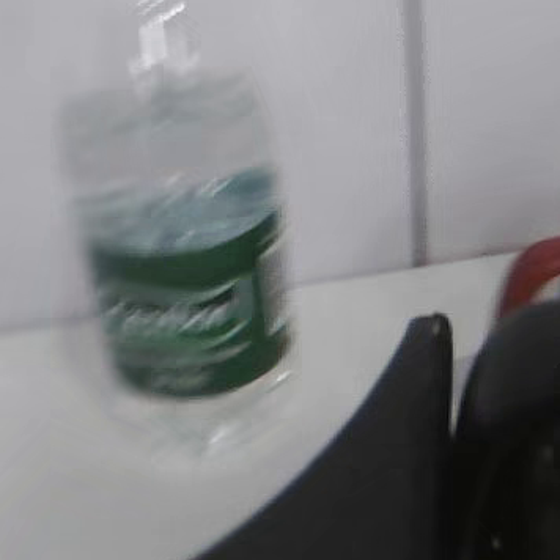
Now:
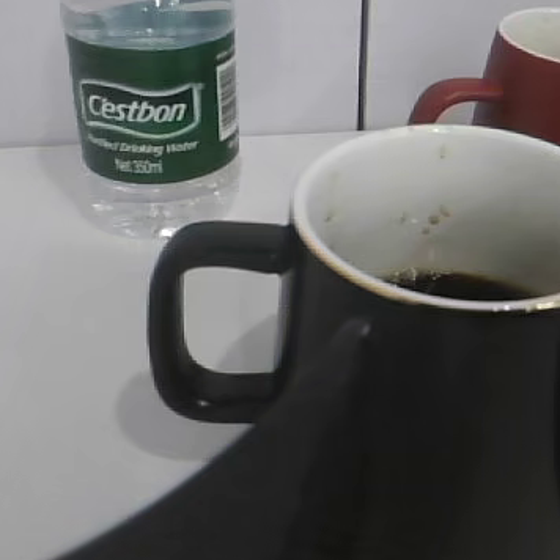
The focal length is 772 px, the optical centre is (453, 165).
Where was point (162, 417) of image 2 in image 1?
out of view
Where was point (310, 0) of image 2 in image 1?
[360, 131]
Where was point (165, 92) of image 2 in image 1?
[206, 293]
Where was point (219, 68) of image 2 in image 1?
[261, 257]
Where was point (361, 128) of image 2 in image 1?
[422, 263]
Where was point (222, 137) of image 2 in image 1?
[271, 333]
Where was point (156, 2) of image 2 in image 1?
[186, 187]
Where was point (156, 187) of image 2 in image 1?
[203, 400]
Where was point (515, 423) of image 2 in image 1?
out of view
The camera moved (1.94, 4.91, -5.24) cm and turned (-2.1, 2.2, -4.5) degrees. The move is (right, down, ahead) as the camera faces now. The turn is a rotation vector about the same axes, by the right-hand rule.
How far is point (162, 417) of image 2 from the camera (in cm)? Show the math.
Same point in image 1: out of view, so can't triangulate
Depth by eye ≈ 22.3 cm
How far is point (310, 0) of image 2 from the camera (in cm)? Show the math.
Same point in image 1: (360, 131)
Lens distortion: small
Without the rotation = (360, 131) rotated by (2.1, -2.2, 4.5) degrees = (334, 94)
Shift in y = 94 − 0 = 94 px
Pixels from centre = 94 − 165 = -71 px
Depth = (focal length × move down − pixels from centre × move ahead) / shift = (772 × 4.91 − (-71) × (-5.24)) / 94 = (3790.52 − 372.04) / 94 = 3418.48 / 94 = 36.4 cm
